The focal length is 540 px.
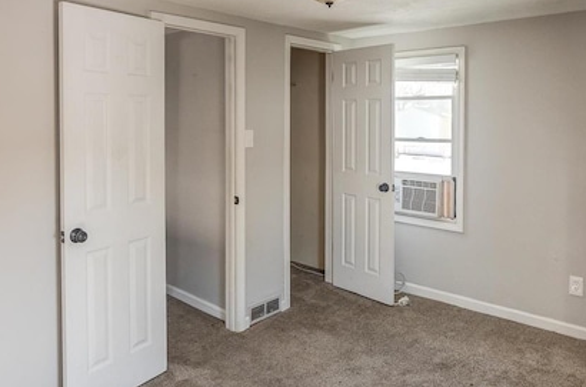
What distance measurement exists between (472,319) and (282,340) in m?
1.40

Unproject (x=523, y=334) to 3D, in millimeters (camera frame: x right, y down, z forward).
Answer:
(1527, 937, 3498)

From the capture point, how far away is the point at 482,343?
3370 millimetres

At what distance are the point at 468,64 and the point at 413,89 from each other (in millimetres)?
498

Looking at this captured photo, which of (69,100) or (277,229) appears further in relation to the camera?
(277,229)

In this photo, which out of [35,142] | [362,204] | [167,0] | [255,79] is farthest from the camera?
[362,204]

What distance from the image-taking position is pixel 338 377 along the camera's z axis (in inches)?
115

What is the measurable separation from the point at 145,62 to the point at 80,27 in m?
0.38

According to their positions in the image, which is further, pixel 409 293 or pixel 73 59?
pixel 409 293

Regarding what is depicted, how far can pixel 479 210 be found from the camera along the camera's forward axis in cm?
390

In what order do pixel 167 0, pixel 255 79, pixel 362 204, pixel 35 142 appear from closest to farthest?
1. pixel 35 142
2. pixel 167 0
3. pixel 255 79
4. pixel 362 204

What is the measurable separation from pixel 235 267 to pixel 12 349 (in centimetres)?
150

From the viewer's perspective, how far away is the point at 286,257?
3959 mm

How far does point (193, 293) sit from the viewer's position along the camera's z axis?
4.03m

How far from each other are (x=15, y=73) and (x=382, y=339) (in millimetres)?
2565

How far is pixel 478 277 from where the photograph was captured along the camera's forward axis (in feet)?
12.9

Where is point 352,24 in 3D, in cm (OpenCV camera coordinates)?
(42, -118, 383)

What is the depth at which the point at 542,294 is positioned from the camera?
361 cm

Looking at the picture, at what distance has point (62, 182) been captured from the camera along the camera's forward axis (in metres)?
2.44

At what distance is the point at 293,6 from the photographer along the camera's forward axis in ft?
10.5

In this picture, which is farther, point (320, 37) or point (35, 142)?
point (320, 37)

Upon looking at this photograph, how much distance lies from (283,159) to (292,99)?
1421 millimetres

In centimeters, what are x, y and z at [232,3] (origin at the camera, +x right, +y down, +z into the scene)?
(-34, -107, 308)
